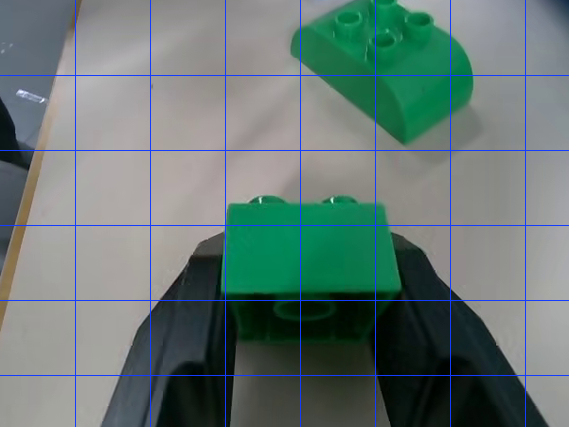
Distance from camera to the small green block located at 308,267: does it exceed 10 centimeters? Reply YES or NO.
NO.
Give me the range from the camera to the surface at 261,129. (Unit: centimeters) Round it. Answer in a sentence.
Its depth is about 14 centimeters.
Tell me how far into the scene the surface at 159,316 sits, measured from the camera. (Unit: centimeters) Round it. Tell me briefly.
Close to 6 centimeters.
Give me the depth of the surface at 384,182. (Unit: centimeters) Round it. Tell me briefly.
12 centimeters, roughly.
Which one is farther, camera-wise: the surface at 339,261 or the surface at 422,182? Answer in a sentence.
The surface at 422,182 lies farther out.
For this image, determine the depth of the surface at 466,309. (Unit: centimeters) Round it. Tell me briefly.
Looks like 6 centimeters.
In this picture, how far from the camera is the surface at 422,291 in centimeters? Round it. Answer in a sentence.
The surface at 422,291 sits about 6 centimeters away.
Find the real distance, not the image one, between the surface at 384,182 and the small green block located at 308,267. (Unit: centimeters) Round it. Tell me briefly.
Approximately 6 centimeters.
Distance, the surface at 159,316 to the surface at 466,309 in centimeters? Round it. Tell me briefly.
Estimated: 5 centimeters.
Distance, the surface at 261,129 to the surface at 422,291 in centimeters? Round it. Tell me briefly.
approx 9 centimeters
